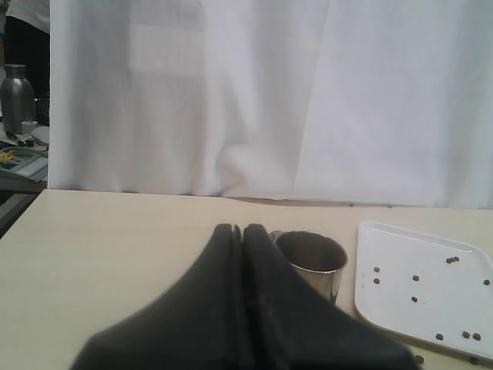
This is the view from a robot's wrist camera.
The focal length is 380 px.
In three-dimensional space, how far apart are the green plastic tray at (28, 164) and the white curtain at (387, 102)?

68.6 cm

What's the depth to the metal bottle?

94.0 cm

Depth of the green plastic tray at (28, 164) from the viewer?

74.6 cm

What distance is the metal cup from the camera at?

45.2 cm

